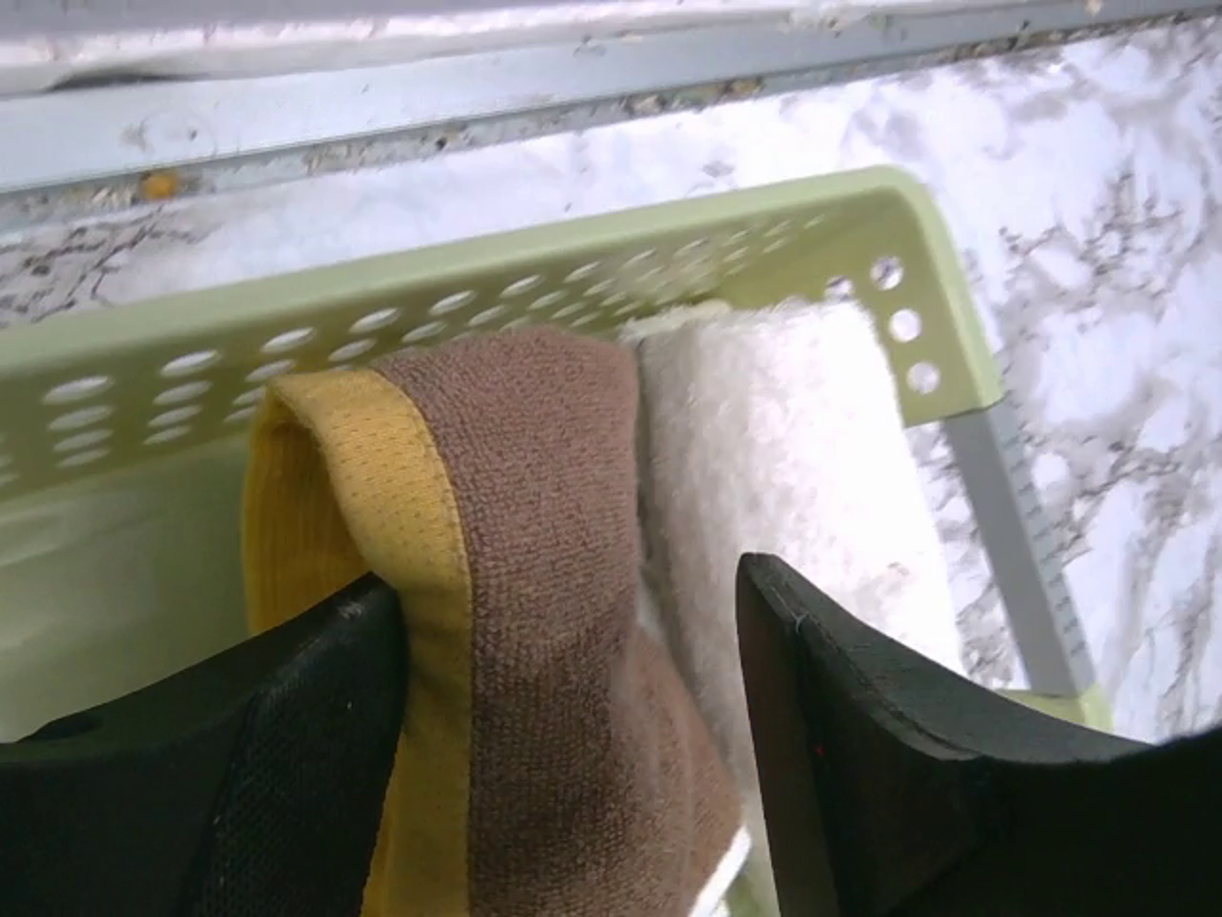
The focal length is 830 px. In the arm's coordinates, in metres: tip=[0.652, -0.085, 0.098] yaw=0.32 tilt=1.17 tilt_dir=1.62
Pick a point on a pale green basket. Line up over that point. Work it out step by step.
Pale green basket: at (23, 453)
Going straight down, the gripper lands at: (577, 571)
Error right in the image ≈ -0.086 m
Error up in the image ≈ 0.018 m
Image right, in the arm's axes = (cos(yaw), sin(yaw)) = (cos(0.32), sin(0.32)) = (0.949, 0.315)
Image up, in the arm's axes = (-sin(yaw), cos(yaw)) = (-0.315, 0.949)
Move = error right × image right + error up × image up = -0.086 × (0.949, 0.315) + 0.018 × (-0.315, 0.949) = (-0.087, -0.010) m
New position = tip + move = (0.652, -0.085) + (-0.087, -0.010) = (0.565, -0.095) m
Length of the move = √((-0.087)² + (-0.010)²) = 0.088 m
Lined up before the move (within 0.02 m)? 0.088 ≥ 0.02, so no
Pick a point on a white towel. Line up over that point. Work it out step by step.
White towel: at (781, 476)
Going straight down, the gripper lands at: (577, 571)
Error right in the image ≈ 0.057 m
Error up in the image ≈ 0.024 m
Image right, in the arm's axes = (cos(yaw), sin(yaw)) = (cos(0.32), sin(0.32)) = (0.949, 0.315)
Image up, in the arm's axes = (-sin(yaw), cos(yaw)) = (-0.315, 0.949)
Move = error right × image right + error up × image up = 0.057 × (0.949, 0.315) + 0.024 × (-0.315, 0.949) = (0.047, 0.041) m
New position = tip + move = (0.652, -0.085) + (0.047, 0.041) = (0.699, -0.044) m
Length of the move = √(0.047² + 0.041²) = 0.062 m
Lined up before the move (within 0.02 m)? 0.062 ≥ 0.02, so no
